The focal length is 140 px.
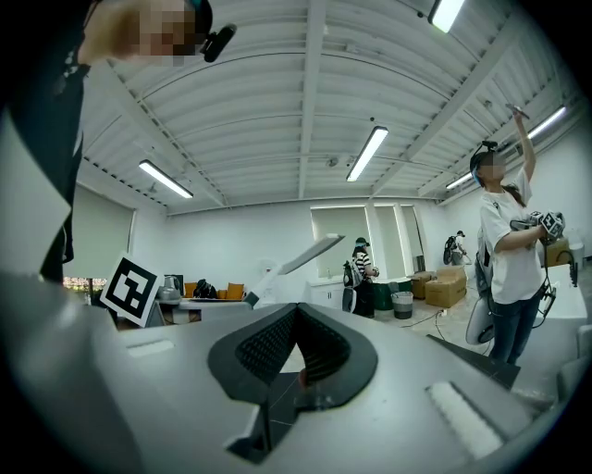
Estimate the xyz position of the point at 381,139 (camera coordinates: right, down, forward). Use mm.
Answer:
(993, -1136, 1330)

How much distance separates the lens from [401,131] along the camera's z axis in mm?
1496

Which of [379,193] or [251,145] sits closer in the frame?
[251,145]

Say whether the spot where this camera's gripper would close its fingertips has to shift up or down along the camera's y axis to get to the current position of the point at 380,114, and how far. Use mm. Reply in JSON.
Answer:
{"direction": "up", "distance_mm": 1561}

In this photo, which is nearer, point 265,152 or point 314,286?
point 265,152

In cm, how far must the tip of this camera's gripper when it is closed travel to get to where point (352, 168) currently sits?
230.6

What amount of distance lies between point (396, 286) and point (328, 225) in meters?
1.96

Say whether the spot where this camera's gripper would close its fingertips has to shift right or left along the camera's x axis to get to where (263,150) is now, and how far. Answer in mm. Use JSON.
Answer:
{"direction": "left", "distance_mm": 509}

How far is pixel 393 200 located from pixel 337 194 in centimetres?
180.0

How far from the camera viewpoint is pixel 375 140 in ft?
4.47

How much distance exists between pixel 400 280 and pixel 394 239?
1.16 m

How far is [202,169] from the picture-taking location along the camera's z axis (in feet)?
6.46

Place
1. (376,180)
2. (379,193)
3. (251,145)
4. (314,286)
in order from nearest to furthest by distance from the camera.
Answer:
1. (251,145)
2. (314,286)
3. (376,180)
4. (379,193)

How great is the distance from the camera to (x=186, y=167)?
171.8 cm

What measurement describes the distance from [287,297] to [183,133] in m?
3.30

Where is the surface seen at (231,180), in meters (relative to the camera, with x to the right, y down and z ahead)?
(-1.289, -1.042, 2.468)

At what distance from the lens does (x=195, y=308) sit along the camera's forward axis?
127mm

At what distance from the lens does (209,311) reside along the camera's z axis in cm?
13.6

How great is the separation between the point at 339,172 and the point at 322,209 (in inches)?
41.36

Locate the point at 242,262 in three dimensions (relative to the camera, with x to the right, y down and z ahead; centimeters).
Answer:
(-123.7, 62.2, 297.2)

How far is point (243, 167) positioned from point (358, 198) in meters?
2.82

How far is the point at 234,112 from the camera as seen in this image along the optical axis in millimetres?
1180

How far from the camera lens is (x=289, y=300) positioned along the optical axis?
2819 millimetres

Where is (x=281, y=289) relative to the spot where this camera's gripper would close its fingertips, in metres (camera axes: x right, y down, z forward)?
(-0.346, 1.120, 2.764)

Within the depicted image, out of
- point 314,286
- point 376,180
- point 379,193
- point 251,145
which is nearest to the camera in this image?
point 251,145

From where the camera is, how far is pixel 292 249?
10.070ft

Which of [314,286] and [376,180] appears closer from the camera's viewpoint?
[314,286]
